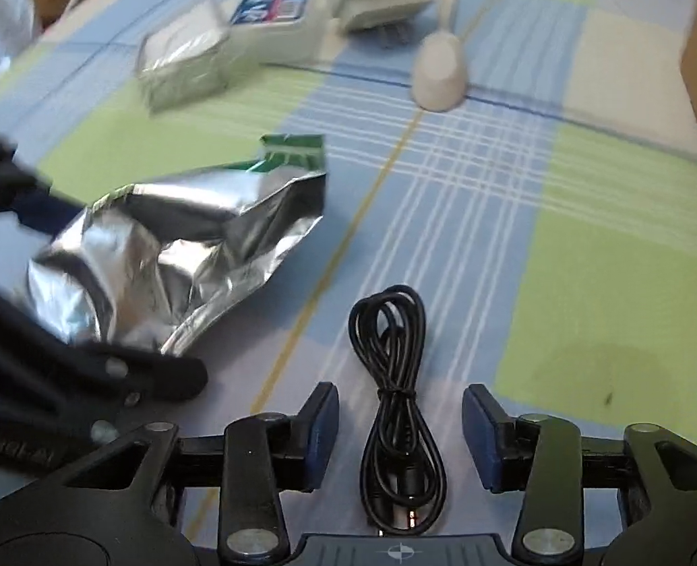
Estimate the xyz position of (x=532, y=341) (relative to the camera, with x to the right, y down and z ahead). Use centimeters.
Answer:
(6.8, 2.2, 17.9)

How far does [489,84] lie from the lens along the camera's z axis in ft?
0.90

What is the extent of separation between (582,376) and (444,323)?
56 mm

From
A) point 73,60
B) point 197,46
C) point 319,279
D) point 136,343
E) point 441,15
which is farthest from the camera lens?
point 73,60

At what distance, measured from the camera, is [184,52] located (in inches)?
10.84

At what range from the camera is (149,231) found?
0.569 ft

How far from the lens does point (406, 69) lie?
290 millimetres

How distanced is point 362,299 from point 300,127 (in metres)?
0.13

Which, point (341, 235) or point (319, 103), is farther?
point (319, 103)

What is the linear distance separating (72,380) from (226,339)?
3.12 inches

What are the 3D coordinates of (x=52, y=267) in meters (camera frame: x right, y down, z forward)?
(-0.107, -0.005, 0.159)

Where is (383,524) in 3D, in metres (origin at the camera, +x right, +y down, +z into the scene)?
(0.008, 0.065, 0.125)

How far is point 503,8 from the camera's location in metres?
0.34

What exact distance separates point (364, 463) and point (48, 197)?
15.3cm

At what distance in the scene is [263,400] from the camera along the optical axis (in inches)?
6.92

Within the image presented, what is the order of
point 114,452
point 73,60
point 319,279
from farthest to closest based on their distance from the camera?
point 73,60, point 319,279, point 114,452

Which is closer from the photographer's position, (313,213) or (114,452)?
(114,452)

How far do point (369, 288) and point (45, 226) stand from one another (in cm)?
13.5

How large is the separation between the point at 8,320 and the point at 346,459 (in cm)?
10.6

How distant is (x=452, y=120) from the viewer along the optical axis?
259 mm

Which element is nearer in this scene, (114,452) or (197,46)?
(114,452)

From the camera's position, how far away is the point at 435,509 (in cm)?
12.6

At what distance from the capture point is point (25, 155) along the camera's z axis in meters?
0.28
